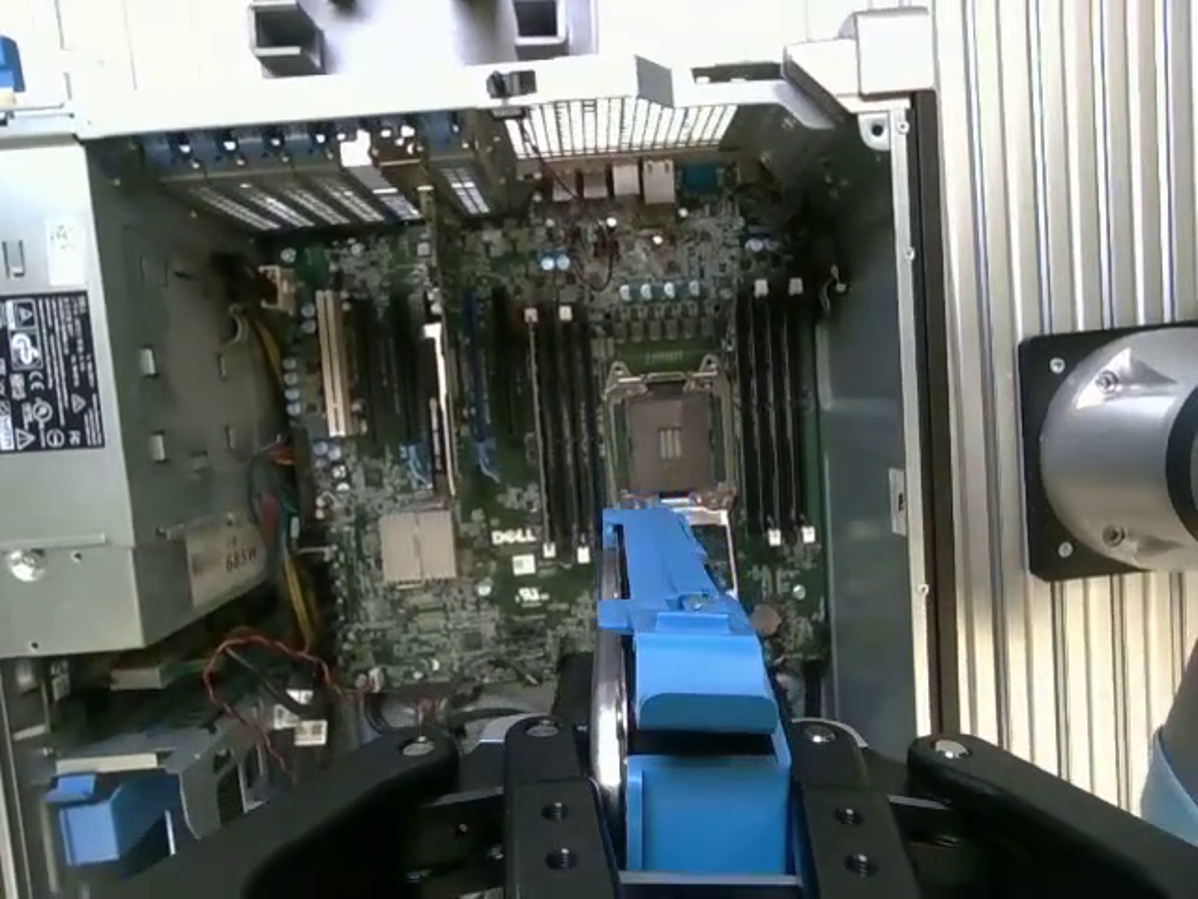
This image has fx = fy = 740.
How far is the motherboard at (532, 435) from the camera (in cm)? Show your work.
Actual size ≈ 31.6 cm
Opposite edges: (297, 455), (816, 411)
Apparent size = √((816 − 297)² + (455 − 411)²) = 521 px
Distance from the camera = focal length × actual size ÷ apparent size = 740 × 31.6 ÷ 521 = 44.9 cm
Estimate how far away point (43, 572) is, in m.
0.310
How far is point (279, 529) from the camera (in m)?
0.395
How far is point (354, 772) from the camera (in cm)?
9.9
